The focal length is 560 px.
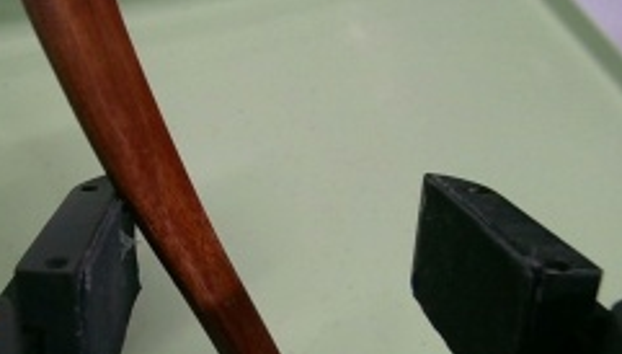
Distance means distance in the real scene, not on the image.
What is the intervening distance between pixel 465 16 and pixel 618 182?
10.6 centimetres

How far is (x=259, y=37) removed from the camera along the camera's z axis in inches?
7.55

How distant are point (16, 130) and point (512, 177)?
0.188 metres

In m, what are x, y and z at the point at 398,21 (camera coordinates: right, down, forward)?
(0.036, -0.066, 0.253)

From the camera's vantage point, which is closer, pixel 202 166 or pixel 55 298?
pixel 55 298

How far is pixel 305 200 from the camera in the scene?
0.541 feet

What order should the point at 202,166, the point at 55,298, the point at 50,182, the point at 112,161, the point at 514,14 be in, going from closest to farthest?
the point at 55,298
the point at 112,161
the point at 50,182
the point at 202,166
the point at 514,14

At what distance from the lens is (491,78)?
273mm

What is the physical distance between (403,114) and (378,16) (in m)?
0.052

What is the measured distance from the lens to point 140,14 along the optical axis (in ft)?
0.540

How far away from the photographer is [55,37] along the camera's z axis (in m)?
0.075

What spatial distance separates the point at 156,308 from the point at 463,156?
0.470ft

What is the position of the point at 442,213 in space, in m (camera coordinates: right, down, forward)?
(0.021, 0.006, 0.095)

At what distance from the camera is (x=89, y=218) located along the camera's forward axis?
0.075 meters

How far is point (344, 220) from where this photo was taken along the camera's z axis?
170 millimetres

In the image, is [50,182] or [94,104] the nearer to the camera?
[94,104]

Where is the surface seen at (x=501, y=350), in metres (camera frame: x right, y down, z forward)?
(0.025, 0.023, 0.077)

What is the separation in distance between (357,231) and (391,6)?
0.412 ft

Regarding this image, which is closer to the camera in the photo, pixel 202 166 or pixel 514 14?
pixel 202 166

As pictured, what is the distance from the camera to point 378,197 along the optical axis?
184 mm

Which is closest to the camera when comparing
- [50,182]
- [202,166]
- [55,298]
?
[55,298]

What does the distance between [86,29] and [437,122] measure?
17.1 centimetres

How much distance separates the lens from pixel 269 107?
177 mm
